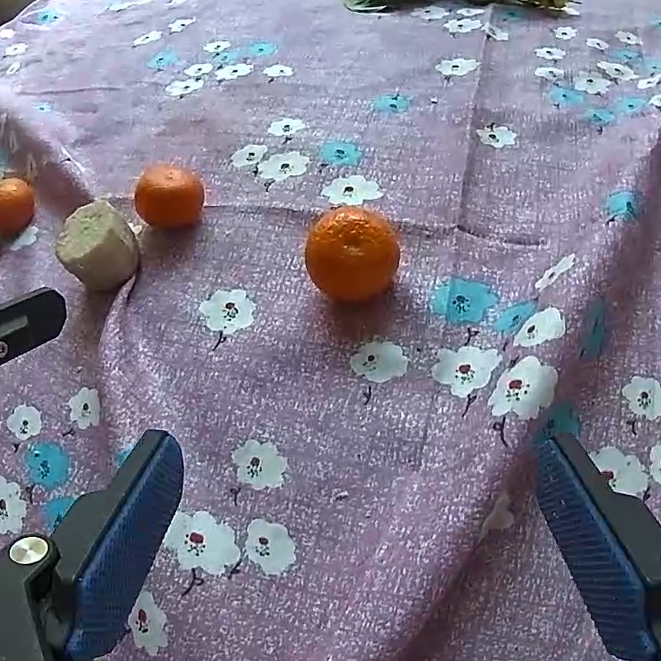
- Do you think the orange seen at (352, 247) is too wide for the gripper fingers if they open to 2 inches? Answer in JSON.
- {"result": false}
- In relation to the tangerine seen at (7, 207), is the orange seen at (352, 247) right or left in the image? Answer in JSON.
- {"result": "right"}
